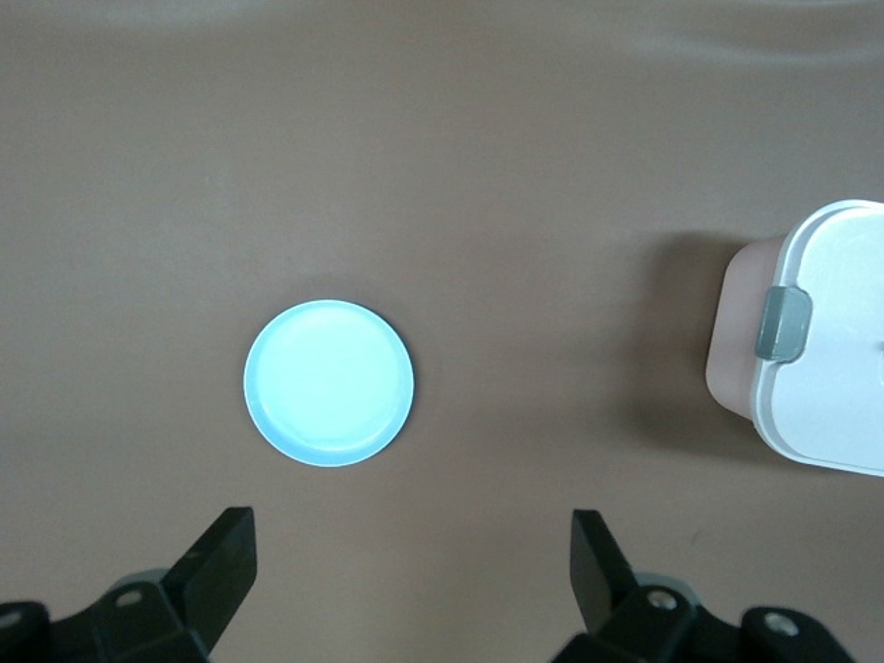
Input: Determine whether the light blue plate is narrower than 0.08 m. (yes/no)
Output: no
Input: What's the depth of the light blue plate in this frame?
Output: The camera is 0.60 m from the light blue plate.
